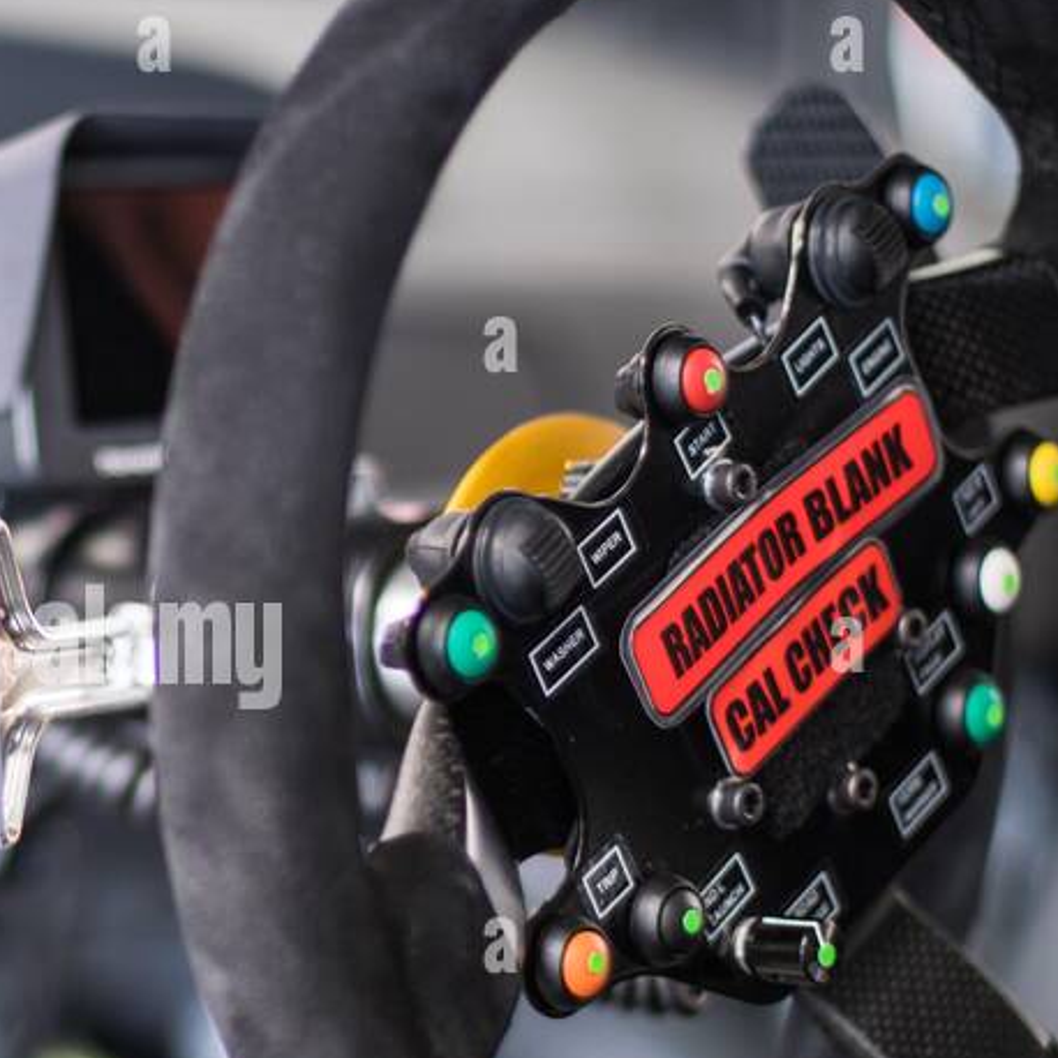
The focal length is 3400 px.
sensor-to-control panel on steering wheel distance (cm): 68.5
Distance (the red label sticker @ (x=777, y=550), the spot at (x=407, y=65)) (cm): 13.4
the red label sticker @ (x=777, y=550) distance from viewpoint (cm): 69.1
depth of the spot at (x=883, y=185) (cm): 71.4
